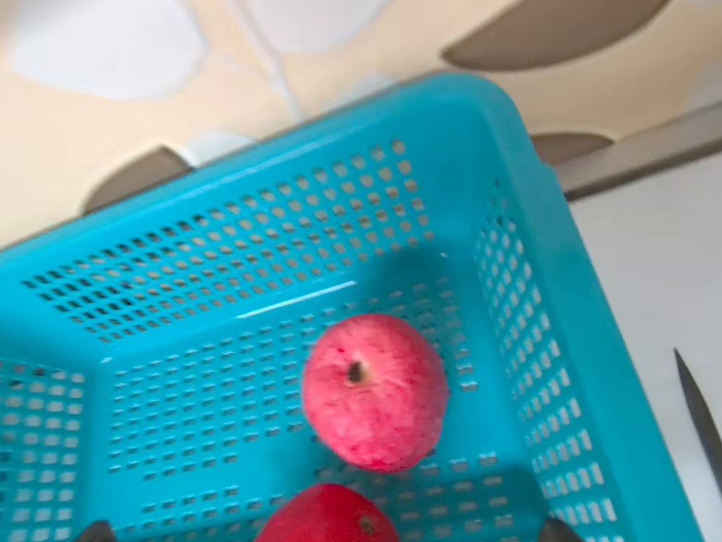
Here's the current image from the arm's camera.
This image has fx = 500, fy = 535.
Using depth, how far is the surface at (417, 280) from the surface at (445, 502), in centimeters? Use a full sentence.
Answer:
A straight line from the surface at (417, 280) to the surface at (445, 502) would be 11.6 cm long.
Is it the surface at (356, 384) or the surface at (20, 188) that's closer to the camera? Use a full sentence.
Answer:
Out of the surface at (356, 384) and the surface at (20, 188), closest to the camera is the surface at (356, 384).
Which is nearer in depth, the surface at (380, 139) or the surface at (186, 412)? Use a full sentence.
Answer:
Between the surface at (380, 139) and the surface at (186, 412), the one more in the foreground is the surface at (380, 139).
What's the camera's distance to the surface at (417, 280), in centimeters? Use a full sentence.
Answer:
From where the picture was taken, the surface at (417, 280) is about 30.9 cm away.
